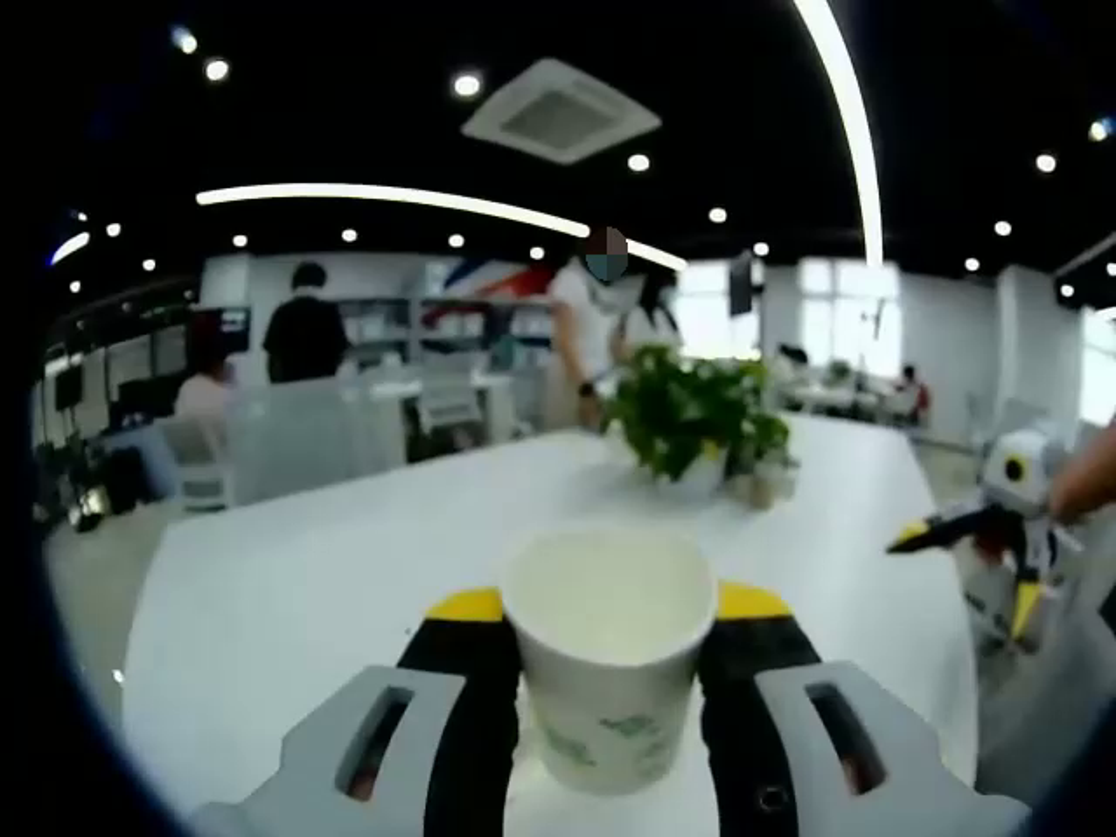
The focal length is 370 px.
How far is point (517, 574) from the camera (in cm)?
9.4
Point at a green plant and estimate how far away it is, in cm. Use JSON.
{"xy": [680, 408], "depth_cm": 61.6}
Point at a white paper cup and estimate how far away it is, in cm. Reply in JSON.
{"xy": [611, 609], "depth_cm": 9.1}
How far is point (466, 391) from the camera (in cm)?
279.6
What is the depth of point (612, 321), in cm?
158.4
